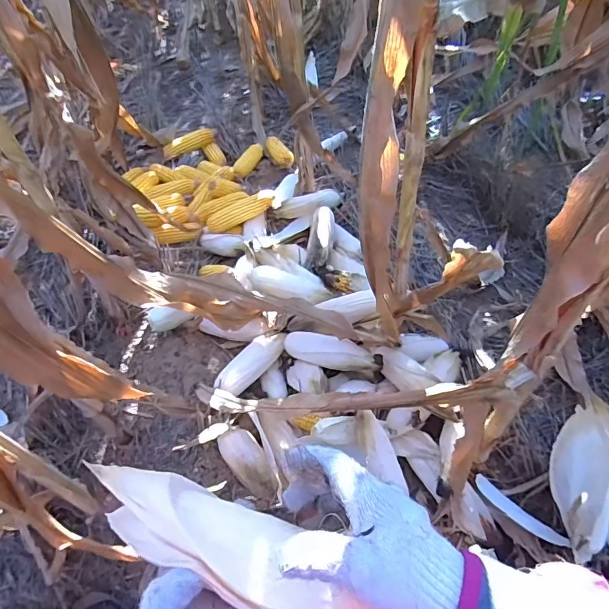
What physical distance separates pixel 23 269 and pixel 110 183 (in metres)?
0.395

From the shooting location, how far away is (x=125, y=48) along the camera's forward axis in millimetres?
2038

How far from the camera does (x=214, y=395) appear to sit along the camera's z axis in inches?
31.00

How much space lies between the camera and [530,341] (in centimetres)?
40.2

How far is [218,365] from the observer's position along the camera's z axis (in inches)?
37.10

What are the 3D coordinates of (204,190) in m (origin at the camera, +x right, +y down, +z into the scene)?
(-0.290, -0.331, 1.228)

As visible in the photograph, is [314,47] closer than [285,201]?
No

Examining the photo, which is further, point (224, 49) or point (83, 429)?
point (224, 49)

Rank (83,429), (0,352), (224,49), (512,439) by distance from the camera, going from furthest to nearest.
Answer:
(224,49) > (83,429) > (512,439) > (0,352)

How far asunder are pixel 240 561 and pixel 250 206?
993 millimetres

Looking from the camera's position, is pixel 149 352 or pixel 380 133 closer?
pixel 380 133

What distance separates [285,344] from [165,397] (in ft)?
0.866

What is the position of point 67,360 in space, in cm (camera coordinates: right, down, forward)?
(-28.6, 6.7, 51.1)

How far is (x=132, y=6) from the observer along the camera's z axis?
2043mm

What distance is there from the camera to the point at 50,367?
19.88 inches

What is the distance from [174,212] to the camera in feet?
3.898

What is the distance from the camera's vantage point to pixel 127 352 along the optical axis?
0.985 meters

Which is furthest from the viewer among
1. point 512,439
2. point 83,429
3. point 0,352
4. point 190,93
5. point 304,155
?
point 190,93

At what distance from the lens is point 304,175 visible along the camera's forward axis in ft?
3.953

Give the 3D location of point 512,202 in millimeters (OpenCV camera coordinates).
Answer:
(528, -259, 1078)

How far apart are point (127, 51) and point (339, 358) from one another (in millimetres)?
1987

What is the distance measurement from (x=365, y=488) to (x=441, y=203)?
1.116 meters

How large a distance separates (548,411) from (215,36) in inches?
85.63
